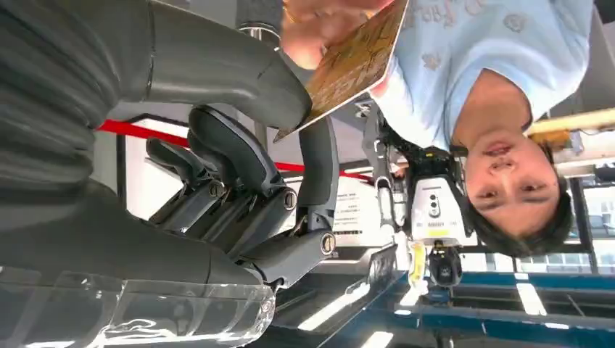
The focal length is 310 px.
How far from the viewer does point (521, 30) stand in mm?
569

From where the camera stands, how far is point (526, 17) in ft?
1.85

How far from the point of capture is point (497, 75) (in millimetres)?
591

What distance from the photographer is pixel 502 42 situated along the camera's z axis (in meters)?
0.58

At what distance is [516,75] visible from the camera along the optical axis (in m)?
0.58

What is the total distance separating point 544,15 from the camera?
0.56 m
